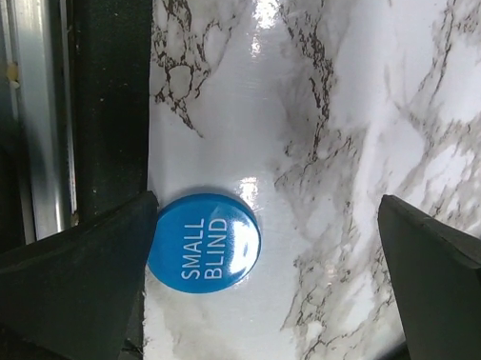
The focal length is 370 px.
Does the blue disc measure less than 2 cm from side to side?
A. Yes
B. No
B

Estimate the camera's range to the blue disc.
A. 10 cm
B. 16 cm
B

